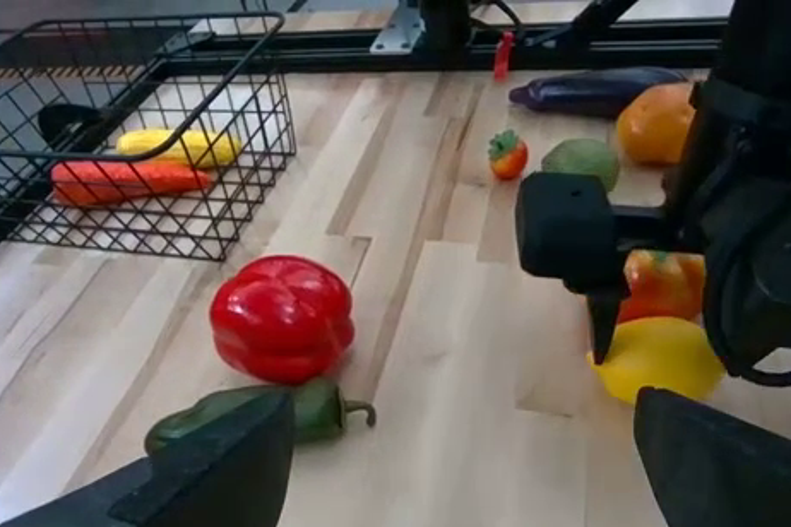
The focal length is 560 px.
If you edit the photo so the yellow lemon and the green pepper at x=322, y=409 trade places, would the green pepper at x=322, y=409 then be on the left or right of the yellow lemon? Answer in JSON. -> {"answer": "right"}
Suppose the yellow lemon is moved to where the red pepper at x=281, y=307 now sits. Which way does it go in the image, left or right? Answer in JSON. -> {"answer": "left"}
